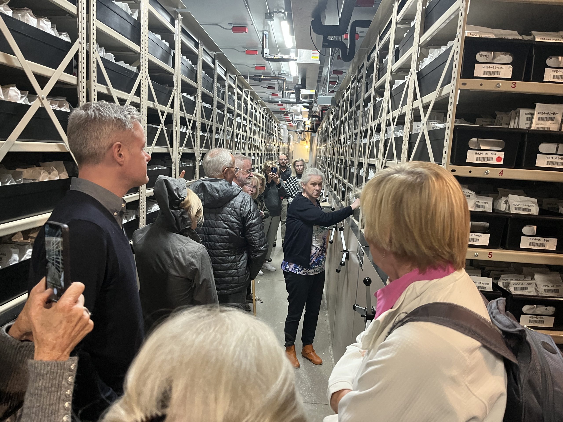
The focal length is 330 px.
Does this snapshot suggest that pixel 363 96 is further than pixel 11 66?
Yes

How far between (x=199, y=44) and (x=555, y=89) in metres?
3.91

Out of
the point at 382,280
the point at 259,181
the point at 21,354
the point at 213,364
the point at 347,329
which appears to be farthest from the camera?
the point at 259,181

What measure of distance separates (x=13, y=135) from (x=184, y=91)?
10.6 feet

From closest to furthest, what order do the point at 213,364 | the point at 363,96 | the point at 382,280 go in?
1. the point at 213,364
2. the point at 382,280
3. the point at 363,96

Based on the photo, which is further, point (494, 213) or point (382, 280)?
point (382, 280)

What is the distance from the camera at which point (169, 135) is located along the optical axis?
3574 mm

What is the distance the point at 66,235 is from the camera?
2.67 ft

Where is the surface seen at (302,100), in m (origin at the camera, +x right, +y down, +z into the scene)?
(0.70, -3.57, 10.73)

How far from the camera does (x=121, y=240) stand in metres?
1.39

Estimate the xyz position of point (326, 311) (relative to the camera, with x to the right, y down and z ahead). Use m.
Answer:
(0.65, 1.46, 4.78)

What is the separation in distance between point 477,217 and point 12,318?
230 cm

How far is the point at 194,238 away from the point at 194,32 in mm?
2990

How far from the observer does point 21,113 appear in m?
1.57

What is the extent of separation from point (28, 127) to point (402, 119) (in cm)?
252

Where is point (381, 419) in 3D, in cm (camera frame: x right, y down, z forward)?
(24, 50, 79)

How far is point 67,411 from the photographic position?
821mm

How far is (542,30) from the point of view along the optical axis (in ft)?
5.50

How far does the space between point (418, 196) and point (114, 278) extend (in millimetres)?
1165

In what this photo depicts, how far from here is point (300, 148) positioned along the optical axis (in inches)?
1255

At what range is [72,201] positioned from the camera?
130 centimetres

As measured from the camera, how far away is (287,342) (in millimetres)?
3451

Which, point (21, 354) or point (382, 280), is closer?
point (21, 354)
